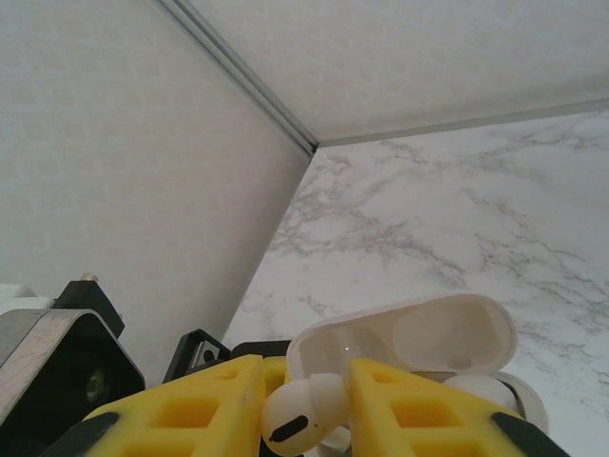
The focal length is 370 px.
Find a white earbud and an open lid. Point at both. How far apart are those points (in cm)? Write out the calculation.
White earbud: at (297, 421), depth: about 8.4 cm
Open lid: at (419, 338), depth: about 9.5 cm
Difference in the image plane: about 3.5 cm
Depth difference = 9.5 - 8.4 = 1.1 cm
Straight-line distance = sqrt(difference in the image plane^2 + depth difference^2) = sqrt(3.5^2 + 1.1^2) = 3.7 cm
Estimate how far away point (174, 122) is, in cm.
66.7
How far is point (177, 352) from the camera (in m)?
0.16
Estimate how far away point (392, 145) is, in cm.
67.2
